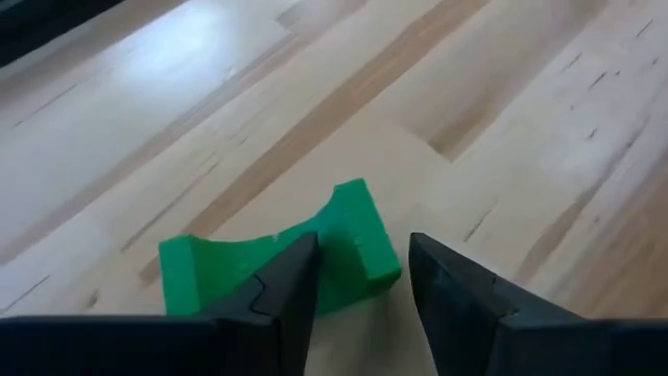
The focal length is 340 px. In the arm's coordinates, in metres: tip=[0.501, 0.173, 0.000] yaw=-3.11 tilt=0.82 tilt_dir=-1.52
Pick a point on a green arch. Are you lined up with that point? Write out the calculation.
Green arch: at (230, 269)
Going straight down, the gripper lands at: (367, 250)
Offset right in the image ≈ -0.040 m
Offset up in the image ≈ -0.009 m
Image right, in the arm's axes = (cos(yaw), sin(yaw)) = (cos(-3.11), sin(-3.11)) = (-1.000, -0.032)
Image up, in the arm's axes = (-sin(yaw), cos(yaw)) = (0.032, -1.000)
Move = offset right × image right + offset up × image up = -0.040 × (-1.000, -0.032) + (-0.009) × (0.032, -1.000) = (0.040, 0.010) m
New position = tip + move = (0.501, 0.173) + (0.040, 0.010) = (0.541, 0.183) m
Length of the move = √(0.040² + 0.010²) = 0.041 m
Lined up (within 0.02 m)? 0.041 ≥ 0.02, so no
